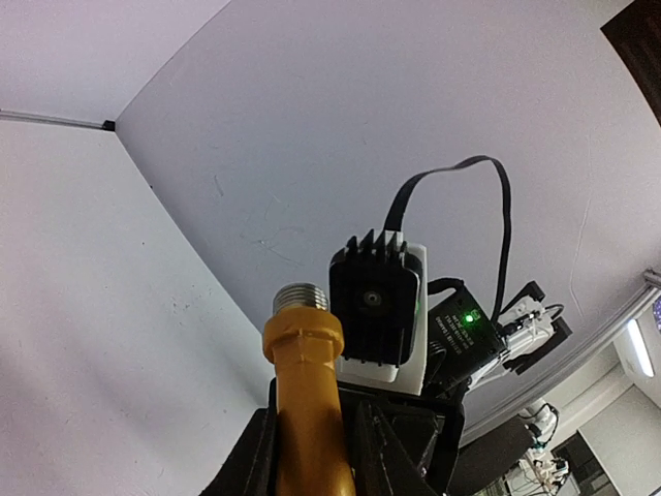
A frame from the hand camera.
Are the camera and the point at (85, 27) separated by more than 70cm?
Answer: No.
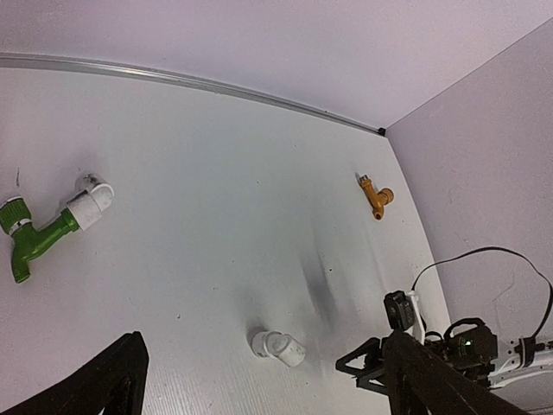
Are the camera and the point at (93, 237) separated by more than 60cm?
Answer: No.
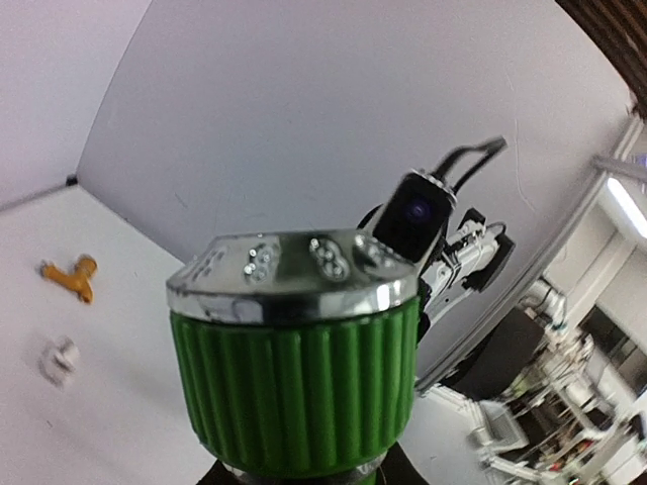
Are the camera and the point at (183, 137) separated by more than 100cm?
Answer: No.
